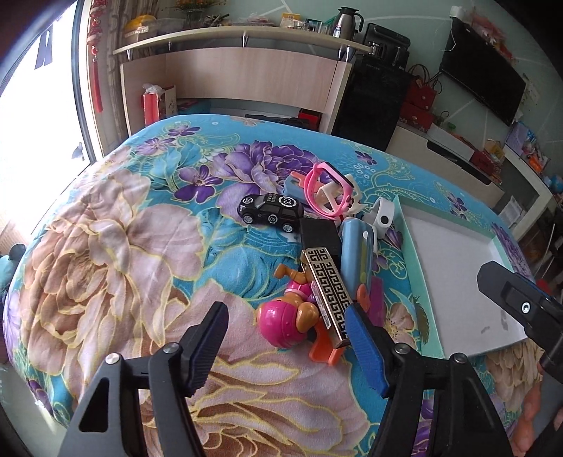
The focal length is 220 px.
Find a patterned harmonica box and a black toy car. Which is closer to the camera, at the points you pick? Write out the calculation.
Patterned harmonica box: at (331, 294), depth ≈ 14.5 cm
Black toy car: at (282, 211), depth ≈ 22.3 cm
Compare the depths: 14.5 < 22.3
Answer: patterned harmonica box
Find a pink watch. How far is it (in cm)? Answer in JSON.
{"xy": [309, 184], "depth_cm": 23.6}
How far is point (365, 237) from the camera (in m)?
0.18
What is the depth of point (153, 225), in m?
0.20
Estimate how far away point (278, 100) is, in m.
1.21
